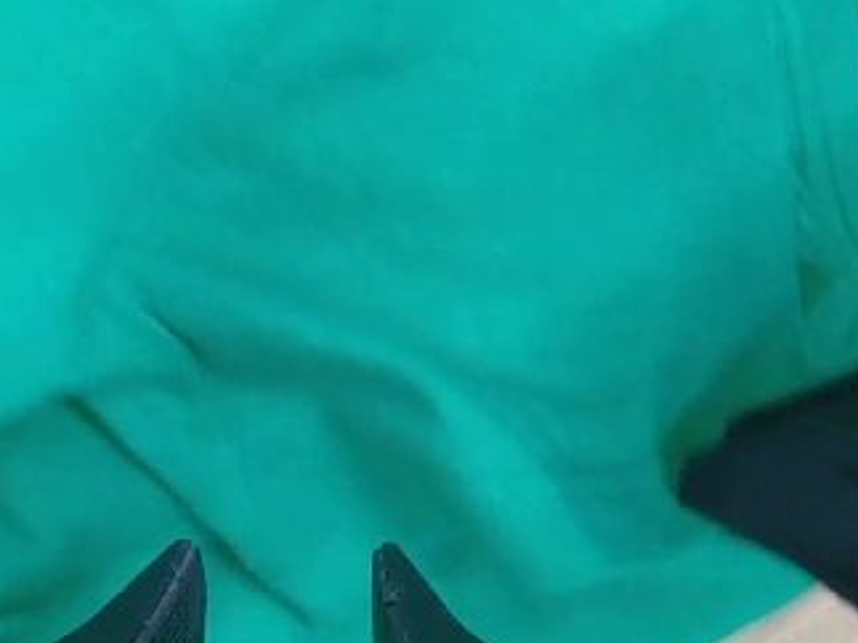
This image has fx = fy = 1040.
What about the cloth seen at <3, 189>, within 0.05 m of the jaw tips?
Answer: no
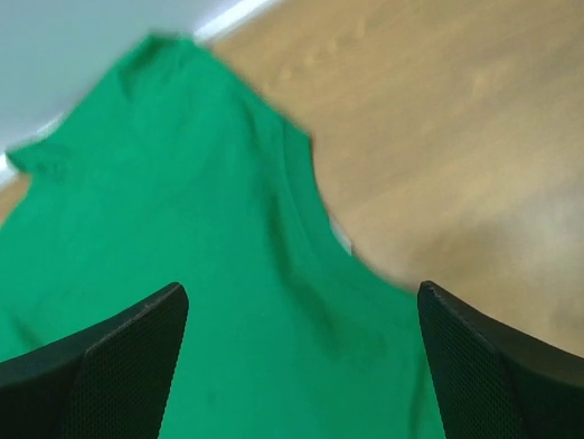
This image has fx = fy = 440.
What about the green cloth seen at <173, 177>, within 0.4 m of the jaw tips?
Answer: yes
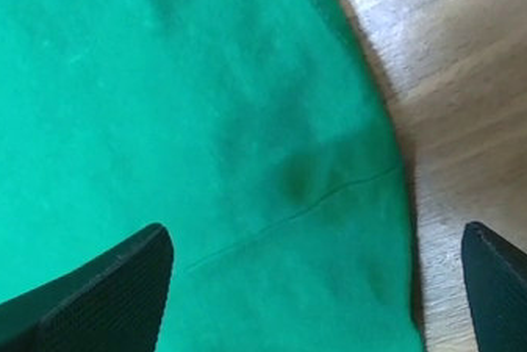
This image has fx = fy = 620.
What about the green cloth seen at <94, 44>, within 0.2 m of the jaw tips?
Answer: yes
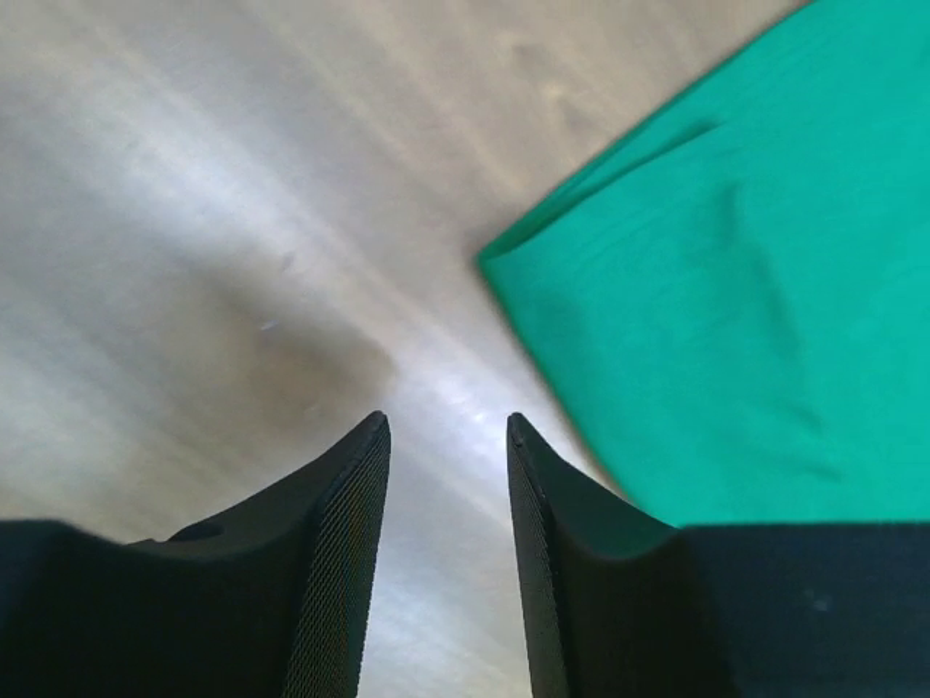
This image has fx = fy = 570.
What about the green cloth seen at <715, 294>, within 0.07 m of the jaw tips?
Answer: no
